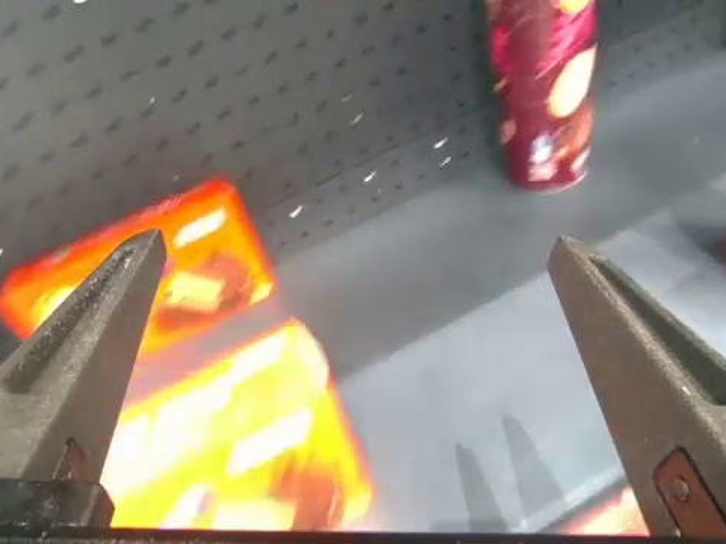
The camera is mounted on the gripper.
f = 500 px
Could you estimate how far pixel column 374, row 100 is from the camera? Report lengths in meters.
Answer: 0.413
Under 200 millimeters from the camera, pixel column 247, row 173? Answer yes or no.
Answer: no
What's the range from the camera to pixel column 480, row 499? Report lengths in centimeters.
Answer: 24.9
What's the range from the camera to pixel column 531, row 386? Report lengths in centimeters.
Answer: 29.4
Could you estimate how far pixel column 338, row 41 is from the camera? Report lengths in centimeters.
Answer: 37.7
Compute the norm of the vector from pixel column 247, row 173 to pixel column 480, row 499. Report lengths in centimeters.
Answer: 28.4
